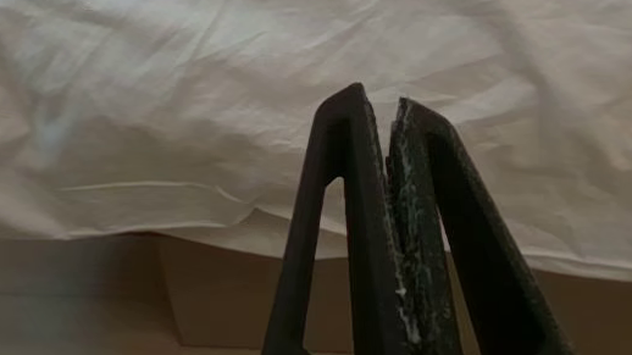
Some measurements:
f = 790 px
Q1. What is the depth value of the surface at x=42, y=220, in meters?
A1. 0.586 meters

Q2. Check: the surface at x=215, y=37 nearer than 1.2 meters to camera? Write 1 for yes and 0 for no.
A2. 1

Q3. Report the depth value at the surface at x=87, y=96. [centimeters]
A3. 50.5 centimeters

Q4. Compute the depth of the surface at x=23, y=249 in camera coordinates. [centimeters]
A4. 101.7 centimeters

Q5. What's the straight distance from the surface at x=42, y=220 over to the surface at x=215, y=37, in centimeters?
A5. 20.7 centimeters

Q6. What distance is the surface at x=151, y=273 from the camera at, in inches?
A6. 38.7 inches

